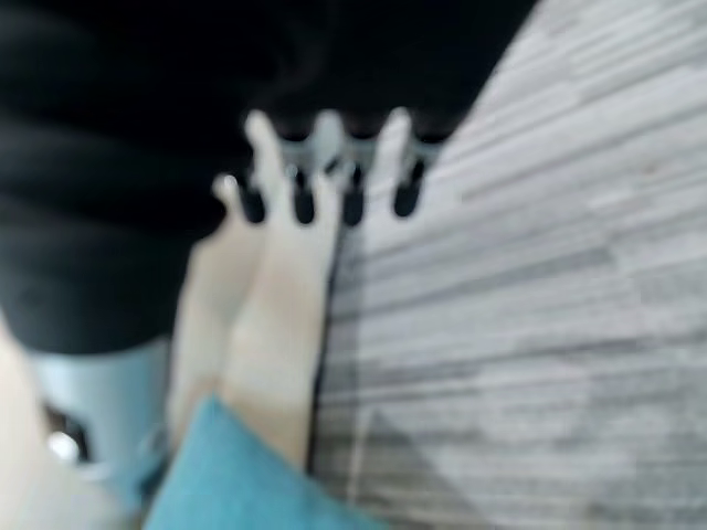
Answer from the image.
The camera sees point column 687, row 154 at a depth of 472 mm.
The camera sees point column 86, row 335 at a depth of 138 mm.
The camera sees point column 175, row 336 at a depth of 176 mm.
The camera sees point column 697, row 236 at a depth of 412 mm.
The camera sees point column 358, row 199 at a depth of 150 mm.
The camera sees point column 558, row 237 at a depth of 519 mm.
